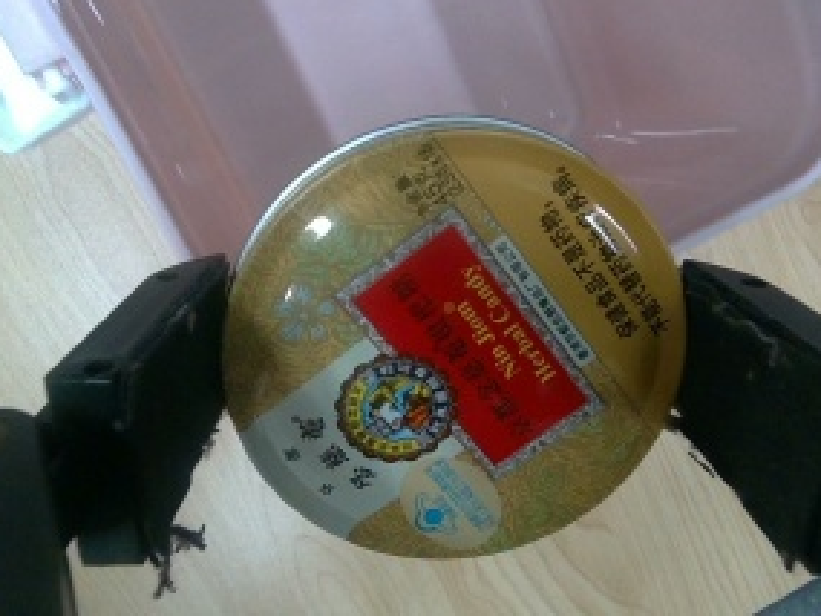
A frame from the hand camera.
- How far should the jaws open to grab the round gold candy tin? Use inches.
- ~2.6 inches
- Tell me the distance between the camera and the round gold candy tin. Use inches.
- ~3.4 inches
